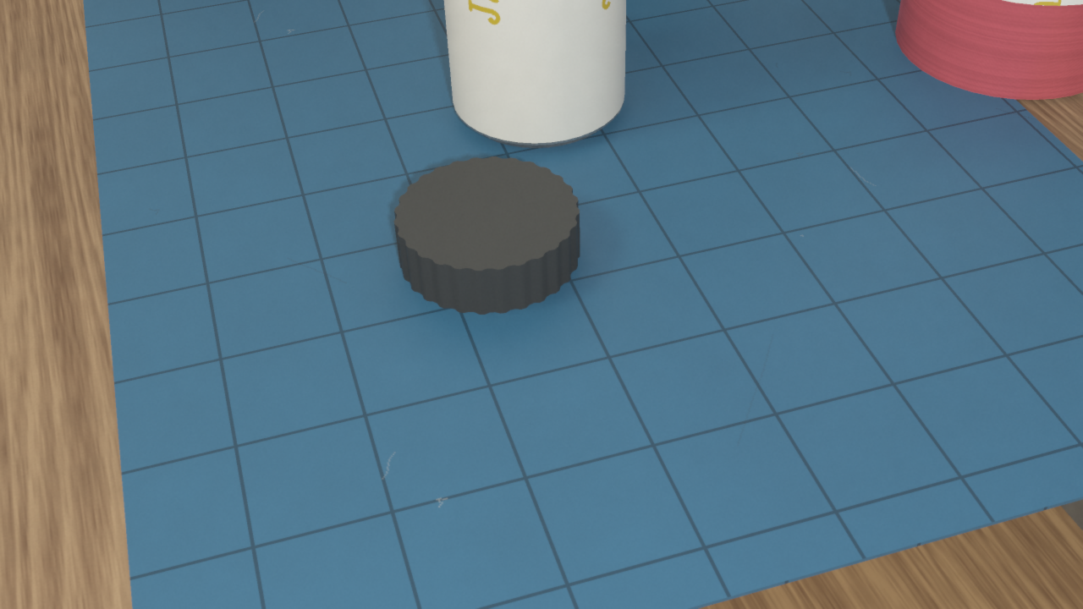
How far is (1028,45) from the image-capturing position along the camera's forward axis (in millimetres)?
475

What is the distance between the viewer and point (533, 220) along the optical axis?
41.4cm

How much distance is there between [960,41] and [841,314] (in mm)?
147

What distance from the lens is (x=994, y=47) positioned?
1.573 ft

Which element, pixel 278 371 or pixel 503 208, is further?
pixel 503 208

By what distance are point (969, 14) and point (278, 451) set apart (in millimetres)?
300

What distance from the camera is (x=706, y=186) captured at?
1.492 feet

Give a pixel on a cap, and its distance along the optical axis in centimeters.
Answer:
[488, 234], 40.9 centimeters

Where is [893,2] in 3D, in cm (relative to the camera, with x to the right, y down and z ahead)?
(15.0, -12.9, 54.8)

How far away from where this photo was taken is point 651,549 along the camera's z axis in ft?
1.107

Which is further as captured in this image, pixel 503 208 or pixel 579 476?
pixel 503 208

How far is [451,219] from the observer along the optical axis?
1.362 ft

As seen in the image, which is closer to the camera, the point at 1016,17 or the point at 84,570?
the point at 84,570

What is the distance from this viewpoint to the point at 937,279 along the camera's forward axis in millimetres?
414

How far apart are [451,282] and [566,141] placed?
94 millimetres

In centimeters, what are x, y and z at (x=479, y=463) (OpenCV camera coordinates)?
(-1.8, 4.5, 36.1)

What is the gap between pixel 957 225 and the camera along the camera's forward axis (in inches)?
17.10

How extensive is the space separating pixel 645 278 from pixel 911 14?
176 millimetres
